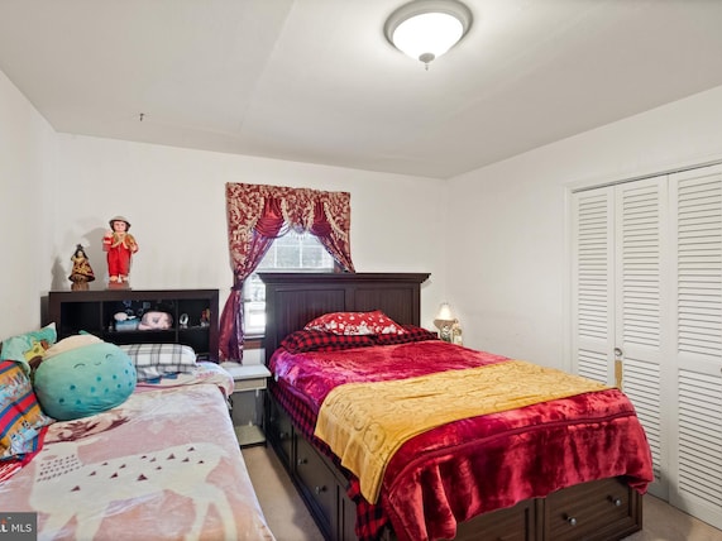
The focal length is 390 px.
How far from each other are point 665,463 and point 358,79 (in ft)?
10.2

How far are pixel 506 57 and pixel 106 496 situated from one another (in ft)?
8.09

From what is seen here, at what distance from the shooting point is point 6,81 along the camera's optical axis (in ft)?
6.84

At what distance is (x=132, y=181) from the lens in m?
3.15

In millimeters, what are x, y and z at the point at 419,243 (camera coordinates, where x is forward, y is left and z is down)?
(4400, -656, -307)

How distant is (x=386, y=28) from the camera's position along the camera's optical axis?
1713 mm

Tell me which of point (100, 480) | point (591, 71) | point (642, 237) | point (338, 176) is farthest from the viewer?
point (338, 176)

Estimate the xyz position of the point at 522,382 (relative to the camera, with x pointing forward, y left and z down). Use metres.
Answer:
(2.31, -0.95, 0.66)

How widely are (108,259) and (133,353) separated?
0.84 m

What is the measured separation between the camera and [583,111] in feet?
8.71

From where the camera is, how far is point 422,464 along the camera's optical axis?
60.6 inches

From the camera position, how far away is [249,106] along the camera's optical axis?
2528 millimetres

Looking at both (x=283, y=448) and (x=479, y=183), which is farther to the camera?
(x=479, y=183)

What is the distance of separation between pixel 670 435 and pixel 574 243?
1444mm

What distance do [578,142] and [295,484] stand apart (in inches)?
130

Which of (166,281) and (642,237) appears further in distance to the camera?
(166,281)

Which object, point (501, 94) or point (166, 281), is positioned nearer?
point (501, 94)

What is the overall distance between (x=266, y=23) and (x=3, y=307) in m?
1.98

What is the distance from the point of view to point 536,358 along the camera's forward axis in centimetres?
343

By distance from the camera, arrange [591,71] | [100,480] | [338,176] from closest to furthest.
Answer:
[100,480] → [591,71] → [338,176]

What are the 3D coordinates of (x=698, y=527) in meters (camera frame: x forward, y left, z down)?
(2.31, -1.98, 1.51)

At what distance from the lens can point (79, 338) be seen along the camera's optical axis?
2.04m

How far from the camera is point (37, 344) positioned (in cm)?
205
